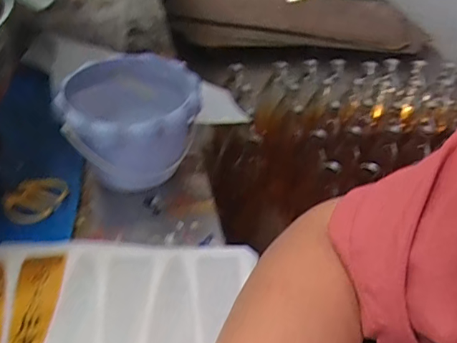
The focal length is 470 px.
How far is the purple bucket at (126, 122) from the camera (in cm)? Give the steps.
Endpoints: (51, 107), (201, 107)
True span ≈ 18.2 cm
Span in pixels = 201 - 51 = 150 px
Depth = focal length × true span / span in pixels = 470 × 18.2 / 150 = 57.0 cm
